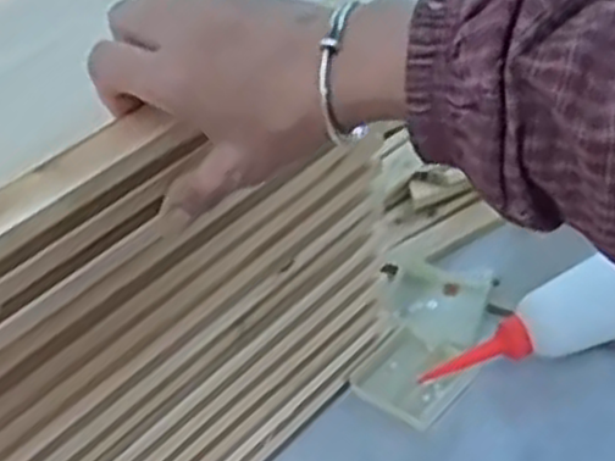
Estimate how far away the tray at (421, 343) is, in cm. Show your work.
Edges: (445, 270), (402, 422)
Physical size ~ 11.2 cm
Size in pixels = sqrt((445 - 402)**2 + (422 - 270)**2) = 158 px
Focal length ~ 940 px
Depth = focal length * physical size / size in pixels = 940 * 11.2 / 158 = 66.6 cm
